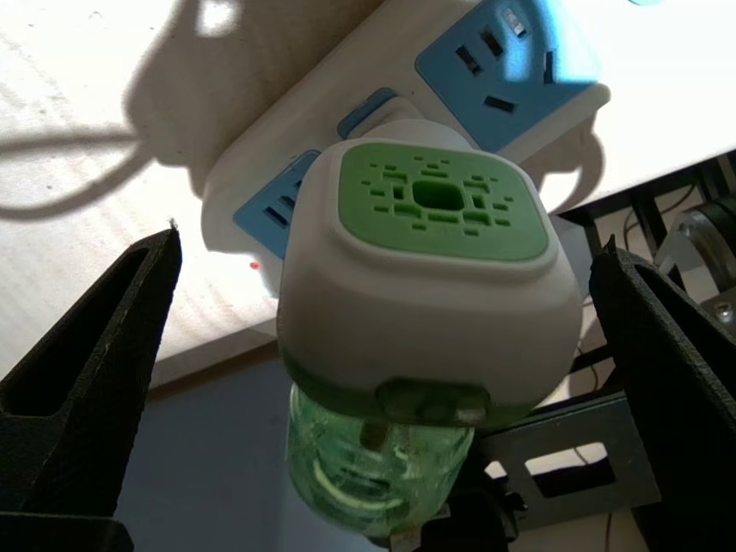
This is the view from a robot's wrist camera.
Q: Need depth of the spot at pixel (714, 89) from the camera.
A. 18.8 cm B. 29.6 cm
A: A
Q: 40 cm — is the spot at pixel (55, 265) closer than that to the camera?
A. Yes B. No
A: A
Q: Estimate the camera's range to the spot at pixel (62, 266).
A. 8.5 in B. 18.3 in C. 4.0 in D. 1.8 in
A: A
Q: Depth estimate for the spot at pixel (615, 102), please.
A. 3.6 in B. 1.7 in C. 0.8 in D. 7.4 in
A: D
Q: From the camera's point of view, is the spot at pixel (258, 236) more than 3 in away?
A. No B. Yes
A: B
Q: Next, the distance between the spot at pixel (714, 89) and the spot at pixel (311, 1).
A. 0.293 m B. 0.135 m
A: B
